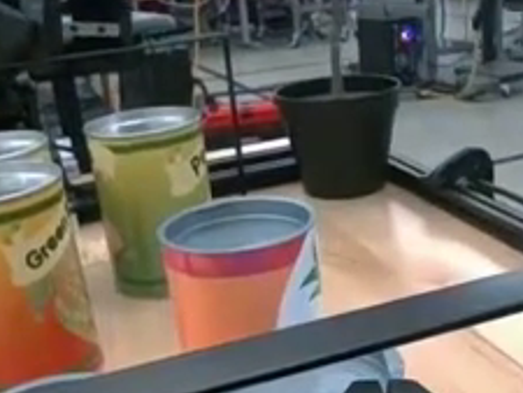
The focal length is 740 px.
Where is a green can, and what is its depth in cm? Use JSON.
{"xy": [147, 143], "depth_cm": 41.6}
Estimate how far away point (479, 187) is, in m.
0.66
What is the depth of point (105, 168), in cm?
41.9
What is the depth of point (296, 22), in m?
3.93
